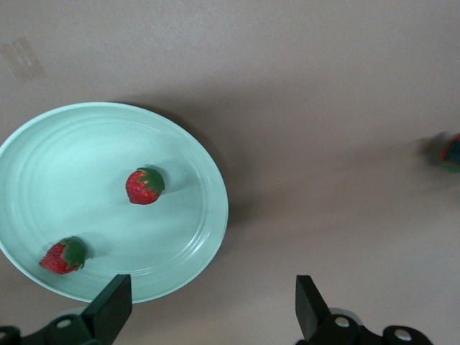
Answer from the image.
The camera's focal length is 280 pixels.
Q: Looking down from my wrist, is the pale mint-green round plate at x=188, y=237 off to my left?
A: Yes
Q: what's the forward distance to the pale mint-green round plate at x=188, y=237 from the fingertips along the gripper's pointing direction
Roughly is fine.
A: 12 cm
